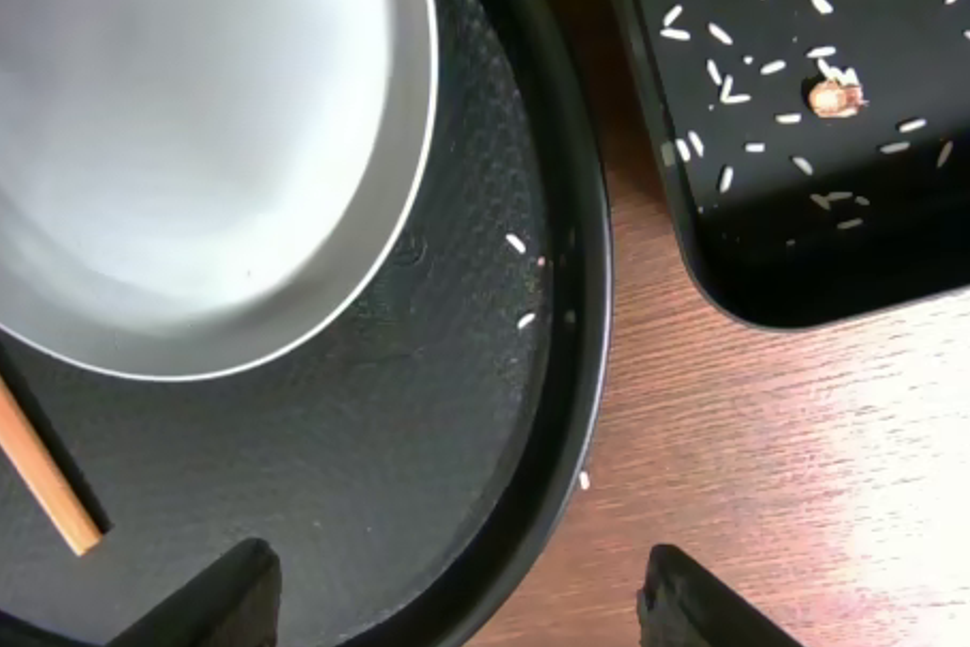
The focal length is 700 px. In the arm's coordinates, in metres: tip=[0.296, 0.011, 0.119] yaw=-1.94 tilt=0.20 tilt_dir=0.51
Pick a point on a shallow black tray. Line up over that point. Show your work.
Shallow black tray: pixel (383, 453)
Spot straight below the gripper: (519, 318)
Gap right in the picture ≈ -0.043 m
Gap up in the picture ≈ -0.051 m
Picture right, in the arm's axes = (cos(yaw), sin(yaw)) = (cos(-1.94), sin(-1.94)) = (-0.361, -0.933)
Picture up, in the arm's axes = (-sin(yaw), cos(yaw)) = (0.933, -0.361)
Move = gap right × picture right + gap up × picture up = -0.043 × (-0.361, -0.933) + (-0.051) × (0.933, -0.361) = (-0.032, 0.059) m
Goal = tip + move = (0.296, 0.011) + (-0.032, 0.059) = (0.264, 0.070) m
Length of the move = √((-0.032)² + 0.059²) = 0.067 m
Lined up to begin with (within 0.02 m)? 0.067 ≥ 0.02, so no
